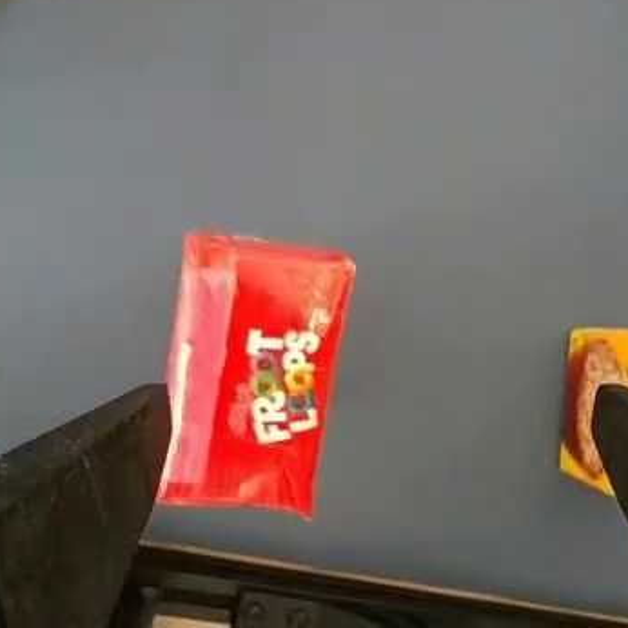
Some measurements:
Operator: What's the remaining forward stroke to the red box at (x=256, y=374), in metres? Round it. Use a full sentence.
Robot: Only counting the approach direction, the red box at (x=256, y=374) is forward of the fingertip plane by 0.04 m.
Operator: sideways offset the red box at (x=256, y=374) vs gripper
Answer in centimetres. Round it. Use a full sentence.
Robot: The left-right offset of the red box at (x=256, y=374) with respect to the end effector is 3 cm left.
